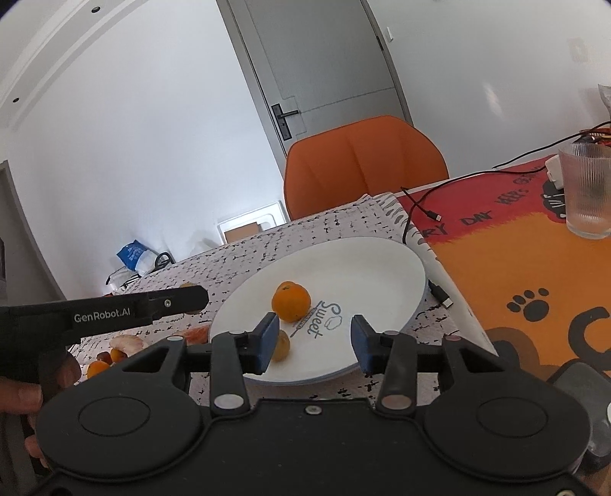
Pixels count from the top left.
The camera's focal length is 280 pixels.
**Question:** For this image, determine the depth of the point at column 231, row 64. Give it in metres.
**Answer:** 1.432

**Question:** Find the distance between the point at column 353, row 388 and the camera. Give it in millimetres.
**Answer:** 189

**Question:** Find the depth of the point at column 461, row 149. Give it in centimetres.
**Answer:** 107.9

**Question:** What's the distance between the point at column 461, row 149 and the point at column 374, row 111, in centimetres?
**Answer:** 68.7

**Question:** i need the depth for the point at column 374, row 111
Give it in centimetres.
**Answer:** 155.7

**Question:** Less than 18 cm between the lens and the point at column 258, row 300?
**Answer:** No

